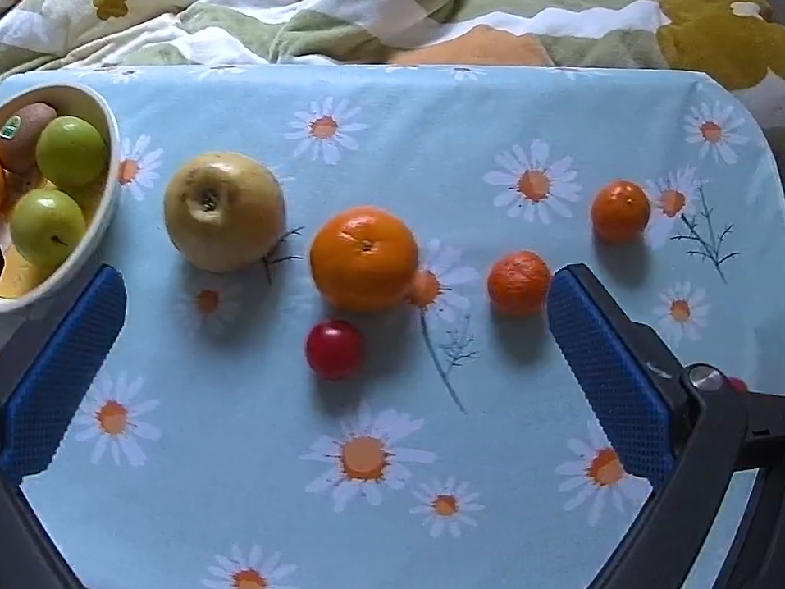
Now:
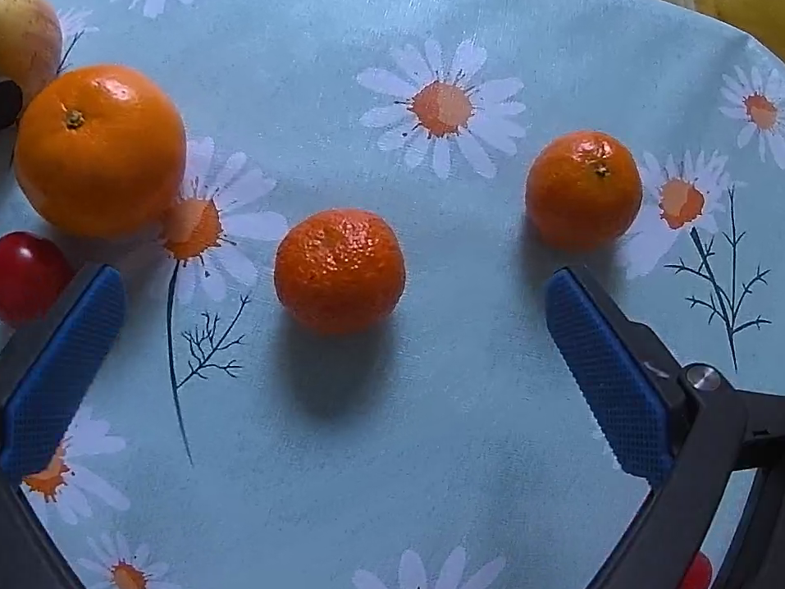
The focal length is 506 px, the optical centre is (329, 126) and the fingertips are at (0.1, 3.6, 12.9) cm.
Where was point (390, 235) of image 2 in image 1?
[542, 259]
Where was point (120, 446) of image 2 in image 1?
[421, 424]
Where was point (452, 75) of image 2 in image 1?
[533, 164]
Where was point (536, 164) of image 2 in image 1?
[593, 205]
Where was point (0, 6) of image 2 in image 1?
[257, 181]
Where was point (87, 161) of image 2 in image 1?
[382, 266]
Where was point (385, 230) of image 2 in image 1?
[539, 257]
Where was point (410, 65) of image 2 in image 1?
[509, 164]
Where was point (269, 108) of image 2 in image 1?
[440, 209]
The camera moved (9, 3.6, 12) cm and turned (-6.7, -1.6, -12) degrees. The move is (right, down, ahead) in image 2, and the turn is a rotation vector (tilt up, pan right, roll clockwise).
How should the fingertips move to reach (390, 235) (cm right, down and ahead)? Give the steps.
Same point in image 1: (542, 259)
Lens distortion: too large to triangulate
Depth ≈ 13.1 cm
Right of the camera = (x - centre x) · depth / focal length = (390 - 329) · 13.1 / 506 = 1.6 cm
Down from the camera = (y - centre y) · depth / focal length = (235 - 126) · 13.1 / 506 = 2.8 cm
From the fingertips = (right, down, depth) - fingertips = (1.6, 2.8, 13.1) - (0.1, 3.6, 12.9) = (1.5, -0.8, 0.2) cm
Between the fingers? yes
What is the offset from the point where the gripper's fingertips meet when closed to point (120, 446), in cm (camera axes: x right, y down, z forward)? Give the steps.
Same point in image 1: (421, 424)
Lens distortion: too large to triangulate
Depth ≈ 12.6 cm
Right of the camera ≈ -6.6 cm
Down from the camera ≈ 10.1 cm
From the fingertips = (right, down, depth) - fingertips = (-6.6, 10.1, 12.6) - (0.1, 3.6, 12.9) = (-6.7, 6.5, -0.3) cm
Between the fingers? no
